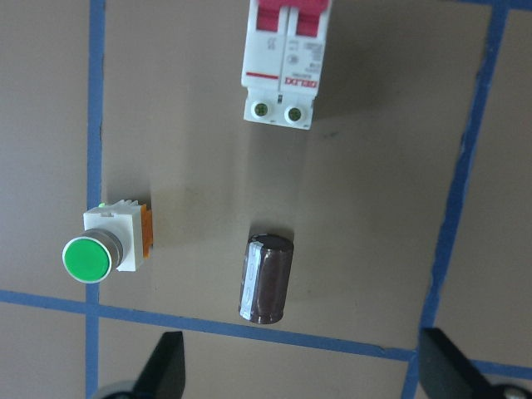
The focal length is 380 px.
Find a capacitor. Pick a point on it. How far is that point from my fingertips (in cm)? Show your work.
Where the fingertips would meet: pixel (298, 338), depth ≈ 16.0 cm
Capacitor: pixel (268, 251), depth ≈ 24.0 cm
Ahead = object depth - fingertip depth = 24.0 - 16.0 = 8.0 cm
Right of the fingertips ≈ -1.2 cm
Down from the fingertips ≈ -2.6 cm
Straight-line distance = sqrt(ahead^2 + right^2 + down^2) = sqrt(8.0^2 + (-1.2)^2 + (-2.6)^2) = 8.5 cm
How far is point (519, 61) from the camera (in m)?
0.23
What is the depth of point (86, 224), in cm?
23.4
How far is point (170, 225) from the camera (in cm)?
26.7
